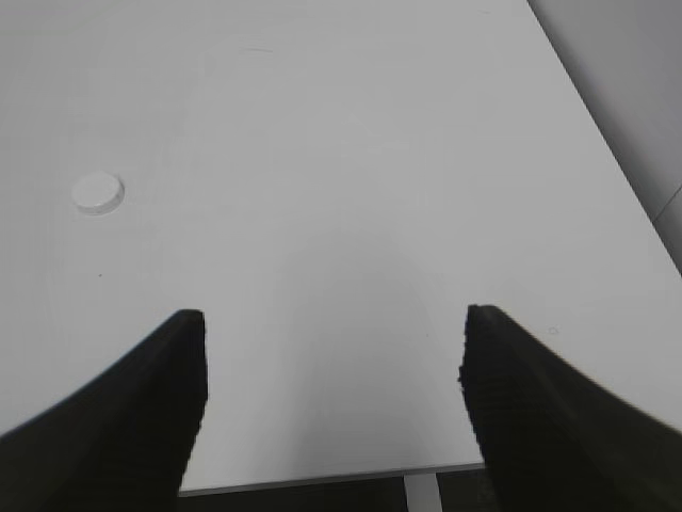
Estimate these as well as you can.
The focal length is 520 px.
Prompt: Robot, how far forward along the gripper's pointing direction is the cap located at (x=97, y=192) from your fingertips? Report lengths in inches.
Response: Still 13.0 in.

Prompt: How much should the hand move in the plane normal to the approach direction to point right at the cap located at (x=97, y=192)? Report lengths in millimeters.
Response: You'd move 199 mm left and 78 mm down.

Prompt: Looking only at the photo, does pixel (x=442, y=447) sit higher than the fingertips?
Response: No.

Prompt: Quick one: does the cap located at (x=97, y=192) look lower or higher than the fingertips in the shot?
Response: The cap located at (x=97, y=192) is higher in the shot.

